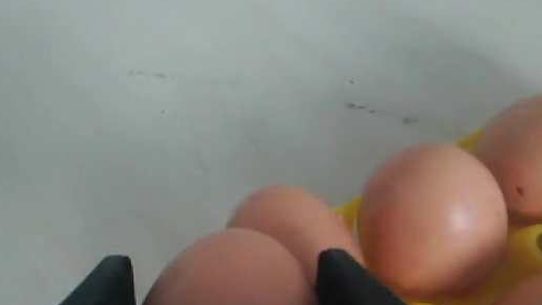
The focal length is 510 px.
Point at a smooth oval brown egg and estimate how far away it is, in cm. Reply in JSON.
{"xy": [514, 144], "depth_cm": 16.1}
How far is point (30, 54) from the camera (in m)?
0.327
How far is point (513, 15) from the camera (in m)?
0.298
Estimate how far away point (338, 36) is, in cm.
30.4
